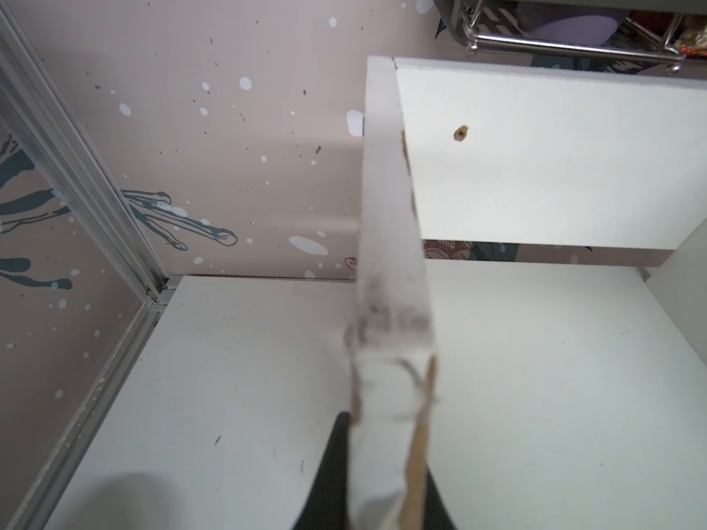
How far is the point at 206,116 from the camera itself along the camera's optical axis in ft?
1.225

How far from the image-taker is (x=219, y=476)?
33.7 centimetres

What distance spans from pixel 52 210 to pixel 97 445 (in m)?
0.265

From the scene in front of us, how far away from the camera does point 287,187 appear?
43.5cm

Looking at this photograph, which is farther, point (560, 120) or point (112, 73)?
point (112, 73)

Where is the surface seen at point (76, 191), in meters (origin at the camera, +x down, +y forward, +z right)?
(-0.088, 0.404, -0.349)

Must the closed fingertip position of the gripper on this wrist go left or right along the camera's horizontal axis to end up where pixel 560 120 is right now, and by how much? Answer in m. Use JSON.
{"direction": "right", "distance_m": 0.101}

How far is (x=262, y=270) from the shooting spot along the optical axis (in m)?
0.540

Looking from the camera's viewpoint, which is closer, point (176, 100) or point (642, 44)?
point (642, 44)

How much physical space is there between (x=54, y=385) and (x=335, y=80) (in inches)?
19.28

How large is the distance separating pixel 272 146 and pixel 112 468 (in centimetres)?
38.6

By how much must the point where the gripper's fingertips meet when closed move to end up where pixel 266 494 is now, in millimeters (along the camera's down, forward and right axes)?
(178, 230, -99)

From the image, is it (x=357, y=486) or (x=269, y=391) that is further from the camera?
(x=269, y=391)

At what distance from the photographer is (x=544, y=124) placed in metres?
0.156

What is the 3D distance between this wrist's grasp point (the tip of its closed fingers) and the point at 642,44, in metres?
0.269

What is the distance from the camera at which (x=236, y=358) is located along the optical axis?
425 millimetres

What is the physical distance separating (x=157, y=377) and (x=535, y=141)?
0.481 meters

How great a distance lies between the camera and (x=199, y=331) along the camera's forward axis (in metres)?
0.453

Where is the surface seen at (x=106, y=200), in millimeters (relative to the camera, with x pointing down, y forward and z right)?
(-83, 433, -335)

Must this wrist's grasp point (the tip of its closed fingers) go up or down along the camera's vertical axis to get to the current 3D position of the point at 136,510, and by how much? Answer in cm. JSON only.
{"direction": "down", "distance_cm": 18.3}

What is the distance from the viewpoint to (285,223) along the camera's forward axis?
0.476 m

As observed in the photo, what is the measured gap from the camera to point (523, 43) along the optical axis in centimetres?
15.8

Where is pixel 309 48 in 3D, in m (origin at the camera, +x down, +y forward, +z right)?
(-0.220, 0.322, -0.046)

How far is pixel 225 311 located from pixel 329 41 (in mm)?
373

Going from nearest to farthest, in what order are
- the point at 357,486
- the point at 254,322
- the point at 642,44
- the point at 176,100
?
the point at 357,486 < the point at 642,44 < the point at 176,100 < the point at 254,322

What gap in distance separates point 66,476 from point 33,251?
24.5 centimetres

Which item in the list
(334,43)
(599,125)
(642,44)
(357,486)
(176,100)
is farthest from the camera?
(176,100)
